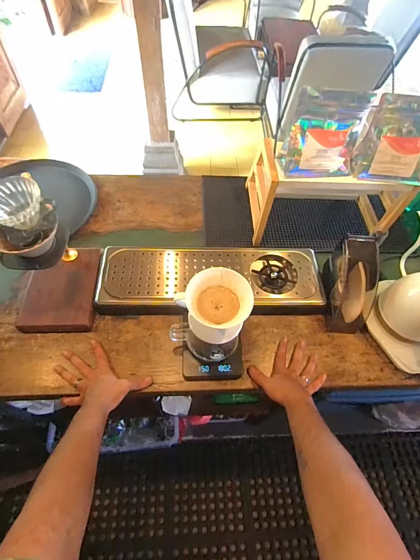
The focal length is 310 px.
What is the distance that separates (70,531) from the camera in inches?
13.45

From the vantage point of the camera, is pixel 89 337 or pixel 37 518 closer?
pixel 37 518

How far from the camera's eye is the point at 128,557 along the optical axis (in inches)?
29.64

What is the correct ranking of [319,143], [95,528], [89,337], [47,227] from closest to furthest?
[47,227] < [319,143] < [89,337] < [95,528]

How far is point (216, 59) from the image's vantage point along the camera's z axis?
2353 mm

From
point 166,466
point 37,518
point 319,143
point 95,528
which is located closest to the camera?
point 37,518

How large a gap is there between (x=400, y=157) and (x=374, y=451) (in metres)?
1.43

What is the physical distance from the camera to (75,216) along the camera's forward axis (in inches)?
33.65

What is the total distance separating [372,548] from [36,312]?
2.317 feet

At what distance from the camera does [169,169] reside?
1.99 meters

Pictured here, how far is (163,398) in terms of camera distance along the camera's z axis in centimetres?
107.1

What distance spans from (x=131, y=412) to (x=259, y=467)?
0.63 m

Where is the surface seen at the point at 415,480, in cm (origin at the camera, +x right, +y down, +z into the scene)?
(98.0, 96.0, 146.4)

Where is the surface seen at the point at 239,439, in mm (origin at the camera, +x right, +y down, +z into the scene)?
(133, 726, 1396)

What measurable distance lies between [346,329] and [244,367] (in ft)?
0.92

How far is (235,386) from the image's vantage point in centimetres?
66.7

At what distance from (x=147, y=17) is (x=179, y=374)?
1.56 meters

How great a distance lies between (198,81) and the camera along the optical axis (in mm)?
2419

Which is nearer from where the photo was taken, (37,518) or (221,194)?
(37,518)

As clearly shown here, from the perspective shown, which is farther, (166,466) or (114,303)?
(166,466)

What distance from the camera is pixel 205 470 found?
4.525ft

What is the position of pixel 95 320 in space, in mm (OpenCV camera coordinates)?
(-264, 93, 708)

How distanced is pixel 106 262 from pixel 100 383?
29.4 cm
